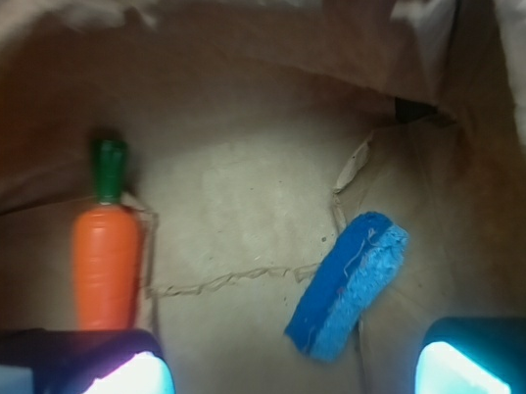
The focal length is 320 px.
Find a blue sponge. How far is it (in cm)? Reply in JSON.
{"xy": [347, 282], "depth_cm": 13.6}
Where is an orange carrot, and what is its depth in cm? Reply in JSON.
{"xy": [107, 261], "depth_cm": 14.6}
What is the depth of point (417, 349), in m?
0.159
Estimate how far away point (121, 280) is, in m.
0.150
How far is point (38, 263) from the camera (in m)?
0.168
